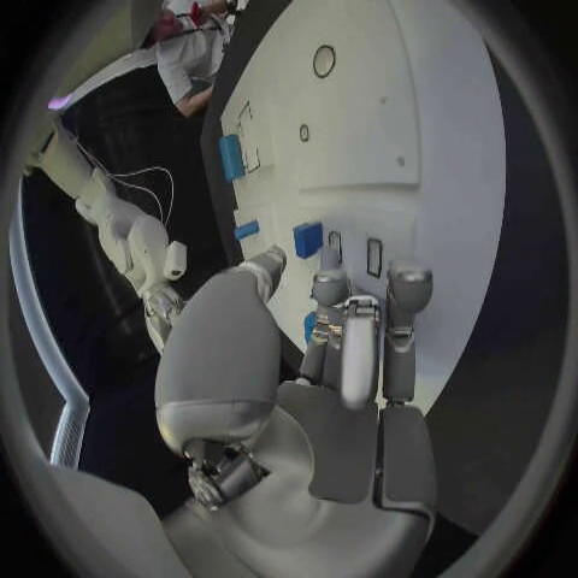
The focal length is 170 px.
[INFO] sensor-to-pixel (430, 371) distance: 4in
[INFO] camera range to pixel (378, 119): 3in
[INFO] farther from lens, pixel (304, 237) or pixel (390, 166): pixel (304, 237)
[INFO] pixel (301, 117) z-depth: 4in
